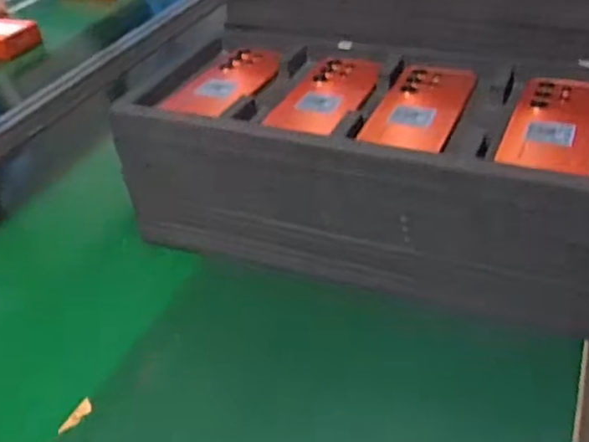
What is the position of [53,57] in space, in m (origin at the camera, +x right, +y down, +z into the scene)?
(-0.489, -0.331, 1.307)

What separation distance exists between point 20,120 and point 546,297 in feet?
2.776

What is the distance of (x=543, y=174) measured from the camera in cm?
50.0

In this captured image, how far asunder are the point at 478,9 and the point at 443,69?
71 mm

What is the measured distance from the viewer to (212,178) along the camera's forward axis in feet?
2.106

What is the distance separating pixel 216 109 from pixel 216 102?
0.021 metres

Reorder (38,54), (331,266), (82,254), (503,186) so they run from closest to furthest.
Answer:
(503,186), (331,266), (82,254), (38,54)

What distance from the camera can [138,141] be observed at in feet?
2.150

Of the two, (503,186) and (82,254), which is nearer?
(503,186)

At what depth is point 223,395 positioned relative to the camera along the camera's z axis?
53.8 cm

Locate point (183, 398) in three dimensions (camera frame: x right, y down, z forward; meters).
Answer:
(-0.094, 0.151, 0.546)

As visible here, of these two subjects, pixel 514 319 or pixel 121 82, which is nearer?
pixel 514 319

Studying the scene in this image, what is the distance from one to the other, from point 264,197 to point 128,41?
745mm

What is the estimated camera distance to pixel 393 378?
537 mm

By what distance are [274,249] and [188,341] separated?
12.4 cm

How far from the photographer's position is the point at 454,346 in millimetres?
547

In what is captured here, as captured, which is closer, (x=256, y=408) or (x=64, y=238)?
(x=256, y=408)

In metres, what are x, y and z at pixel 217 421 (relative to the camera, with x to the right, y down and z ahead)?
(-0.063, 0.163, 0.522)

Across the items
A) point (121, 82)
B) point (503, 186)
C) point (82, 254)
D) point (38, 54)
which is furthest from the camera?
point (38, 54)

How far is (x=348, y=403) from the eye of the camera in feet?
1.725

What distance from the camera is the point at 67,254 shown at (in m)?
0.714

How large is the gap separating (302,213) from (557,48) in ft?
1.006

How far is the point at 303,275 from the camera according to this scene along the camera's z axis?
2.087 ft
